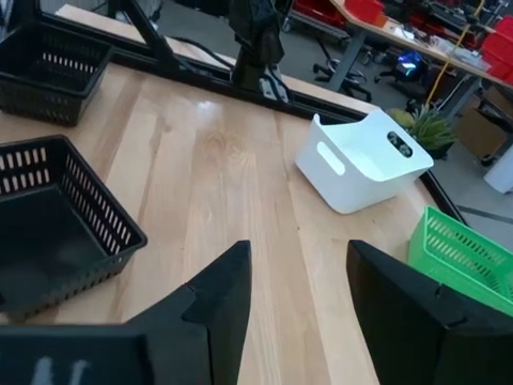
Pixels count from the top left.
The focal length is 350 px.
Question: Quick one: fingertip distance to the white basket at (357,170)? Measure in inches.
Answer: About 13.8 in straight-line.

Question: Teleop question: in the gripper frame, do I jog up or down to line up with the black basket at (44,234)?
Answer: Move down.

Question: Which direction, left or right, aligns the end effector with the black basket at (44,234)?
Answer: The answer is left.

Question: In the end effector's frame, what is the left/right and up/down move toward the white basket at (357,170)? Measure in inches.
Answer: Move 4.1 in right and 2.8 in down.

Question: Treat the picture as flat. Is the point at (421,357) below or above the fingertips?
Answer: The point at (421,357) appears below the fingertips in the picture.

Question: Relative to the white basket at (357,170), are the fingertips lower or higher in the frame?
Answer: In the frame, the fingertips appear lower than the white basket at (357,170).

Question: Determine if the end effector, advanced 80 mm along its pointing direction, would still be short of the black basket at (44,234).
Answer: Yes.

